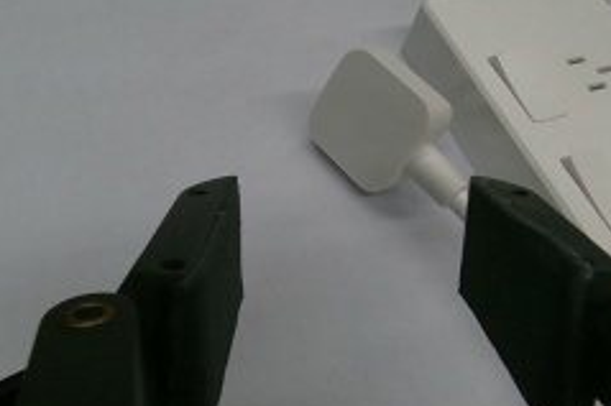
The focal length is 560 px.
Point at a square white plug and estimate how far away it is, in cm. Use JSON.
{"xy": [377, 118], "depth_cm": 16.8}
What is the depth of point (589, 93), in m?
0.188
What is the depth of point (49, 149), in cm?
17.5
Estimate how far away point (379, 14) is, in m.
0.231
